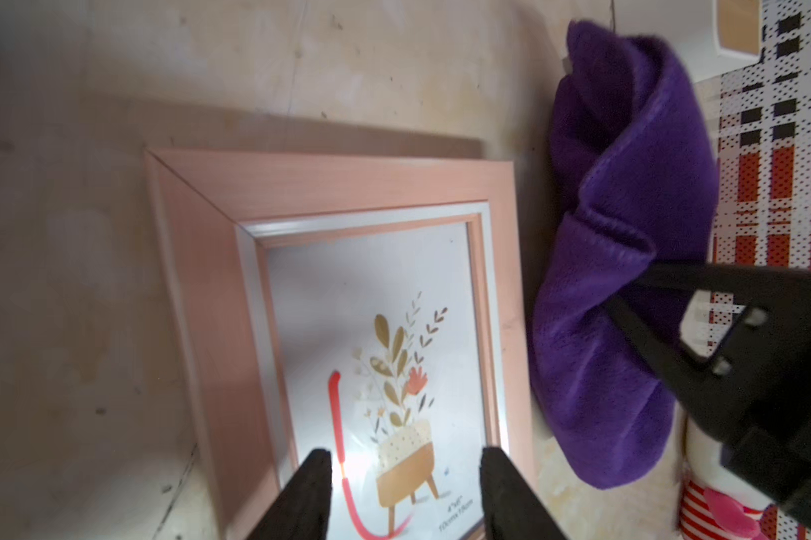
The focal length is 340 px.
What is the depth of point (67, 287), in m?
0.09
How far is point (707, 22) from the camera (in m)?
0.23
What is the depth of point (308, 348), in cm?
11.6
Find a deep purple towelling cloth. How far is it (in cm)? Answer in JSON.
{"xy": [631, 154], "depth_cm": 14.2}
